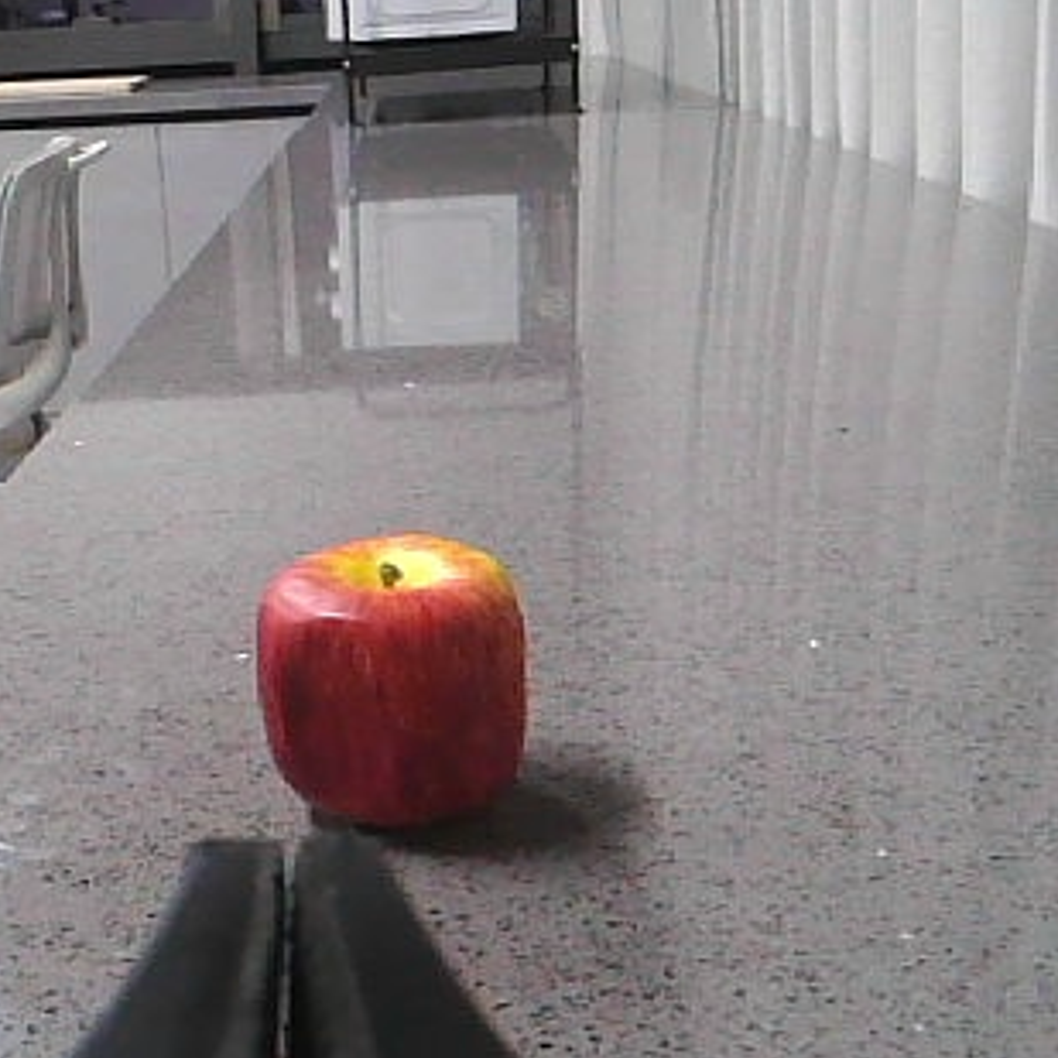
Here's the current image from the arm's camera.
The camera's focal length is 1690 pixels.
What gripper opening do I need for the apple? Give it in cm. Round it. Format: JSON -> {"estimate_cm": 7}
